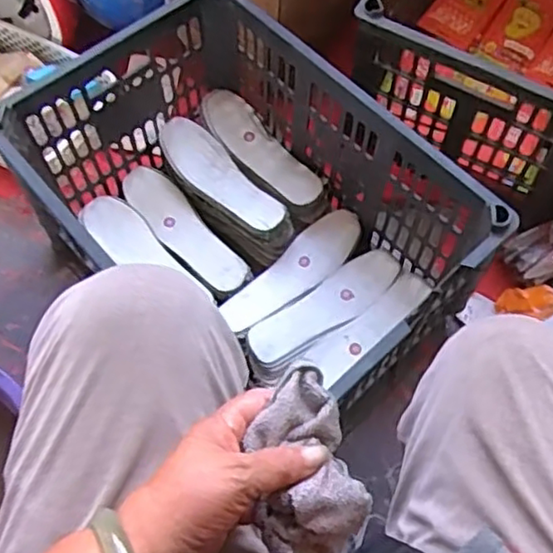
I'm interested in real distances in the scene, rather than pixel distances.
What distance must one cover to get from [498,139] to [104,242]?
21.54 inches

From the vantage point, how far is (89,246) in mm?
695

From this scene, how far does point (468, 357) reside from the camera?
1.601 feet

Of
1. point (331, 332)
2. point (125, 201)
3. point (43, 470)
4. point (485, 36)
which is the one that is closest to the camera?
point (43, 470)

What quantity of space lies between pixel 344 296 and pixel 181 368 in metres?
0.46

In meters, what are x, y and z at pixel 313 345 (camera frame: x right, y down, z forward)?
(0.047, 0.086, 0.828)

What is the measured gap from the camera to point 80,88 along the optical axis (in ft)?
2.55

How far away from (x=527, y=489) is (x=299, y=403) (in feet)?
0.52

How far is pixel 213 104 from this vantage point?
0.94 m

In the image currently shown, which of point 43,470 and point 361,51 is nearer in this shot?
point 43,470

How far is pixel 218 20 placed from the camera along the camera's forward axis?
0.83 metres

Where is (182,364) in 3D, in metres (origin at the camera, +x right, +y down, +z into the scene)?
(-0.062, 0.058, 0.436)

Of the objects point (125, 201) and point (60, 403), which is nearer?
point (60, 403)

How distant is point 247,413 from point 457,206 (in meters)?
0.41

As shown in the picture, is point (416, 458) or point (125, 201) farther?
point (125, 201)

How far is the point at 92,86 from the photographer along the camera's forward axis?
788 mm

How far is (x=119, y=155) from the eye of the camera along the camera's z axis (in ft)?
2.98

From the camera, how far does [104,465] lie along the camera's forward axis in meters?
0.40

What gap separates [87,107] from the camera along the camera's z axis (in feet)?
2.65

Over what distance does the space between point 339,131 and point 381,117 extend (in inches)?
3.51

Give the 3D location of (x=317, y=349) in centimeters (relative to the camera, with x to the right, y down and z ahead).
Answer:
(5.2, 9.2, 82.4)

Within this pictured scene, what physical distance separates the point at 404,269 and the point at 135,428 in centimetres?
54.7

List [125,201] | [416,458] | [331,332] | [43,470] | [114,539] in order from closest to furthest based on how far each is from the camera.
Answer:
[114,539], [43,470], [416,458], [331,332], [125,201]
